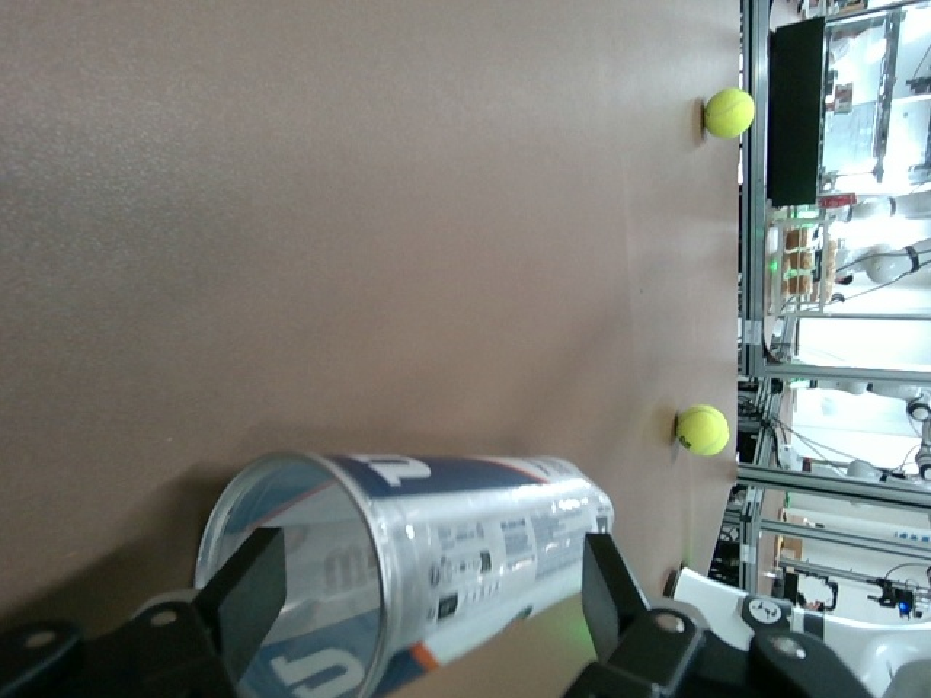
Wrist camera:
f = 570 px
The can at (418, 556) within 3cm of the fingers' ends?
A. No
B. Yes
B.
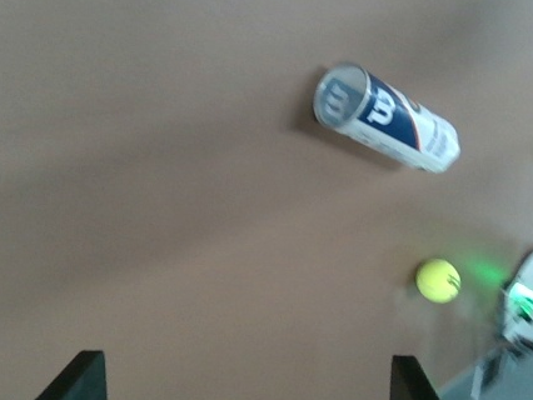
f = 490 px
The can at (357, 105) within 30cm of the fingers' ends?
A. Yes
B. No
B.
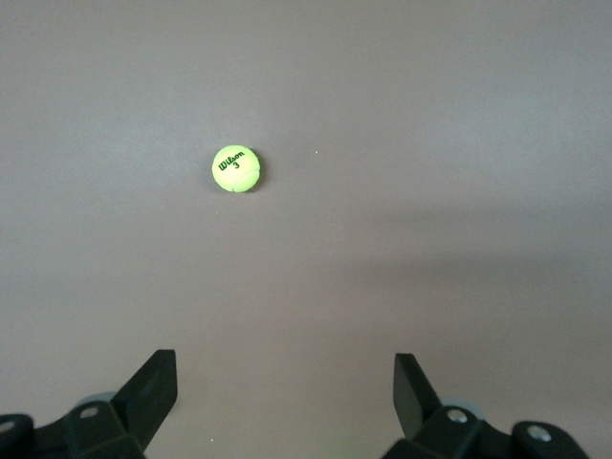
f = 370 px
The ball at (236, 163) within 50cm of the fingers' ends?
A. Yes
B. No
A.
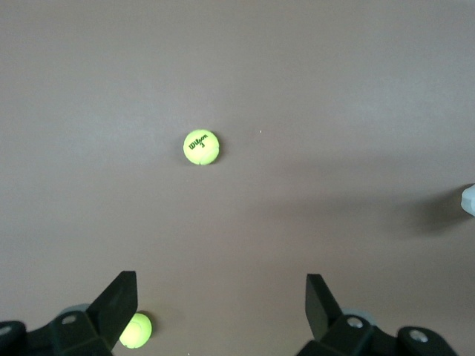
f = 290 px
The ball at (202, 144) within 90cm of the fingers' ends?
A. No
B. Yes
B.
